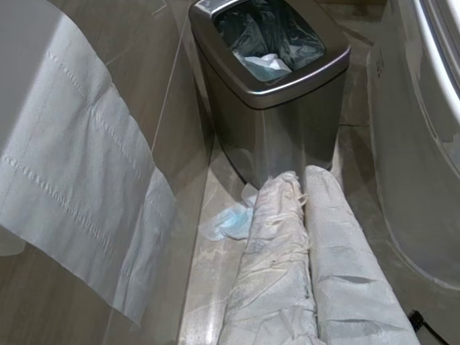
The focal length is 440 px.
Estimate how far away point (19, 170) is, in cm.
17.8
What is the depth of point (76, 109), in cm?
21.2
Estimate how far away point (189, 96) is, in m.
0.71
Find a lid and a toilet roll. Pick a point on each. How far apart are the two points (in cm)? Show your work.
Lid: at (261, 93), depth ≈ 57.9 cm
Toilet roll: at (4, 142), depth ≈ 17.1 cm
Difference across the image ≈ 16.2 cm
Depth difference = 57.9 - 17.1 = 40.8 cm
Straight-line distance = √(difference across the image² + depth difference²) = √(16.2² + 40.8²) = 43.9 cm
